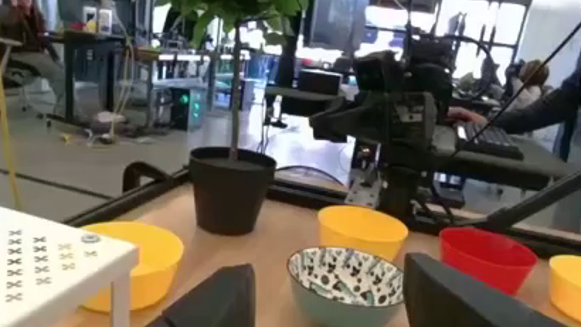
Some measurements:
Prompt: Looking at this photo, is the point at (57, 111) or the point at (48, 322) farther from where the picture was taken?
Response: The point at (57, 111).

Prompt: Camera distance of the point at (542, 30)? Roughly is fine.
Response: About 447 centimetres.

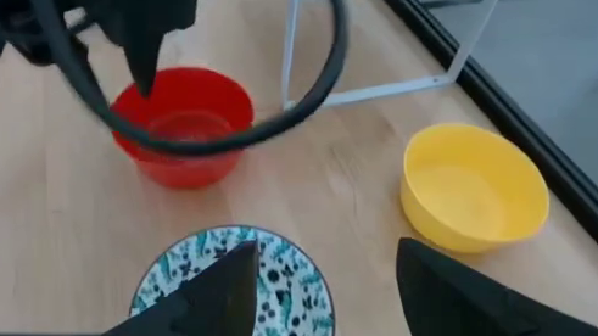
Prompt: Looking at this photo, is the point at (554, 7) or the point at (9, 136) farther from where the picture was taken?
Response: The point at (554, 7).

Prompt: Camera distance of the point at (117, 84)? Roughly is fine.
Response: About 41 centimetres.

